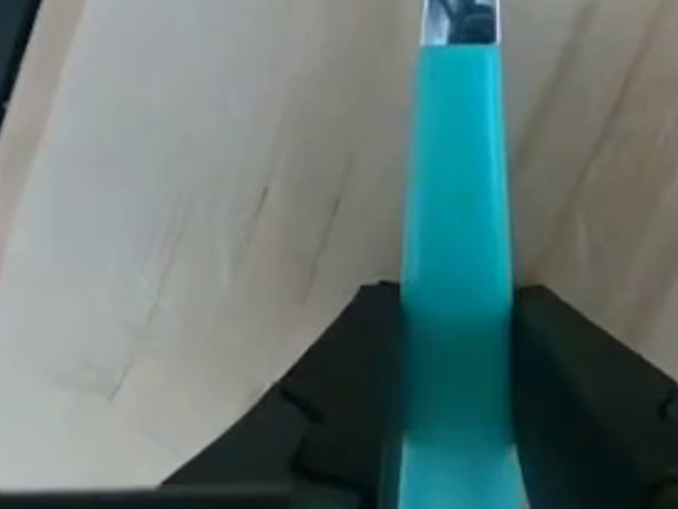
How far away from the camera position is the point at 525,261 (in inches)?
4.07

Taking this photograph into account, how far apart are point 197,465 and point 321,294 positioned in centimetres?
5.0

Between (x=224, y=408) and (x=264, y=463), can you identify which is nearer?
(x=264, y=463)

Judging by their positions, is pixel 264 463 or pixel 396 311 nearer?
pixel 264 463

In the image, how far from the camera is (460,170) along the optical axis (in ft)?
0.305

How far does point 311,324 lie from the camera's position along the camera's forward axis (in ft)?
0.369

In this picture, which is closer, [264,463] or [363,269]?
[264,463]

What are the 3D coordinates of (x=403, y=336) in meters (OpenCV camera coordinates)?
(0.008, 0.010, 0.097)

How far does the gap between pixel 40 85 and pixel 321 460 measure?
0.250ft

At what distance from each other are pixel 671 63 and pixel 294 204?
51 millimetres

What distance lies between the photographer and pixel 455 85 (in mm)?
91

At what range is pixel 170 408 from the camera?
120 mm

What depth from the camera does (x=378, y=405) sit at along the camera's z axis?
0.073m

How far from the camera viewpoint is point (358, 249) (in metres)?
0.109

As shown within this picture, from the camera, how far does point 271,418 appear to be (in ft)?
0.233

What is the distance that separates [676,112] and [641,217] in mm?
14

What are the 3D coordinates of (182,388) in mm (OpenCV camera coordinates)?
(-22, 19, 119)

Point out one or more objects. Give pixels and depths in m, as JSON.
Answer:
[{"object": "teal-handled spoon", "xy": [453, 122], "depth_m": 0.092}]
